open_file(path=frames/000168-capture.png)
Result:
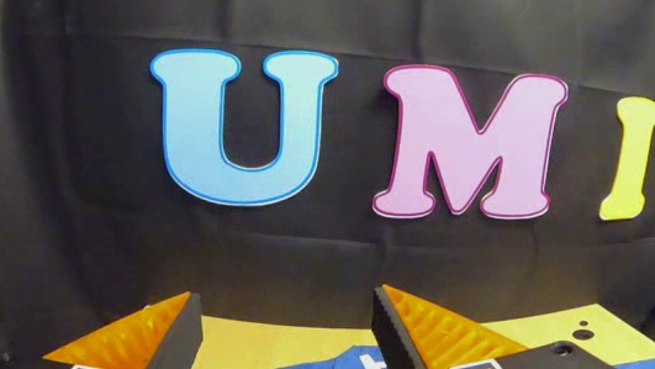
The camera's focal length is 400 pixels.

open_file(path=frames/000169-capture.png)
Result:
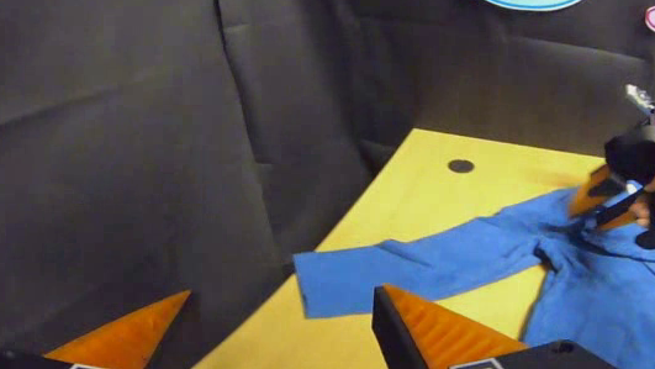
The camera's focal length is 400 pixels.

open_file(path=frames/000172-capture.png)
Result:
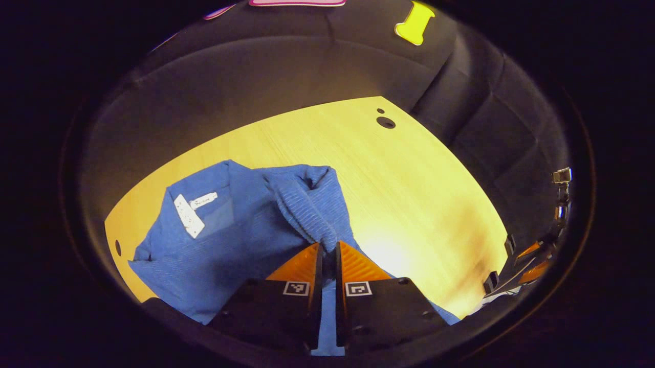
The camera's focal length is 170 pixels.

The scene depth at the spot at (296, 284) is 73 millimetres.
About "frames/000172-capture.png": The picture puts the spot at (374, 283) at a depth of 73 millimetres.
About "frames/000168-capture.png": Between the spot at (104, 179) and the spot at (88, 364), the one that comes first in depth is the spot at (88, 364).
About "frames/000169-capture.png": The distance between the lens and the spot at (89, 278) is 609 millimetres.
